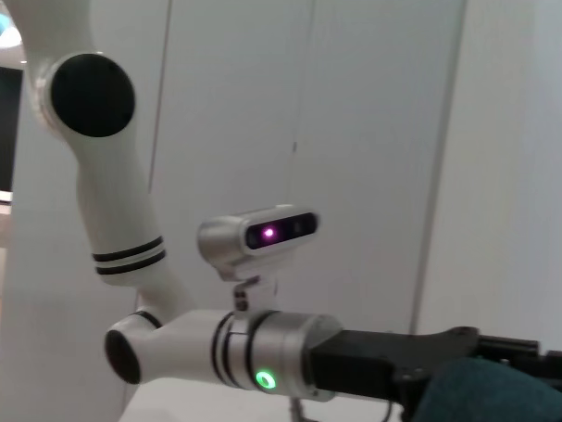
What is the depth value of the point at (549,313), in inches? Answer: Around 32.3 inches.
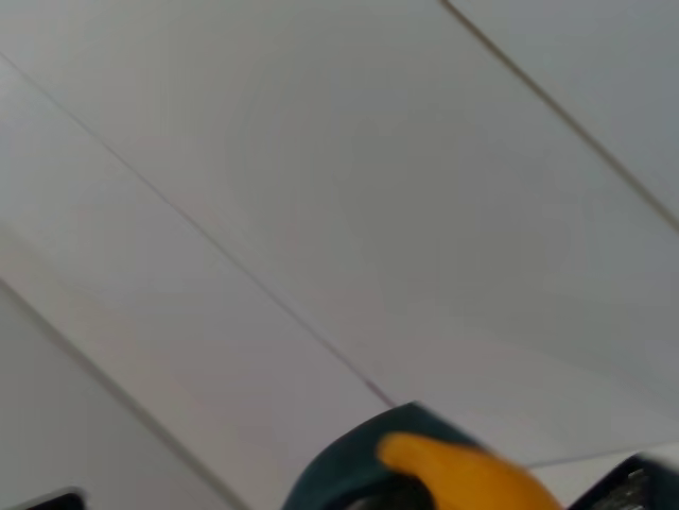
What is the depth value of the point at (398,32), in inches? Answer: Around 14.0 inches.
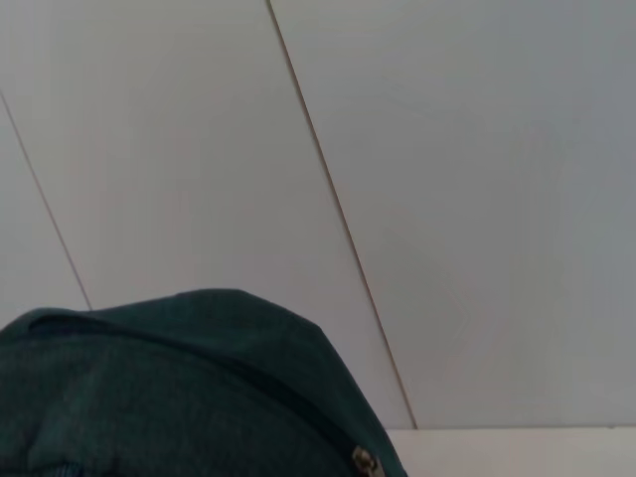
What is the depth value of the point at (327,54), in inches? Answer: Around 16.6 inches.
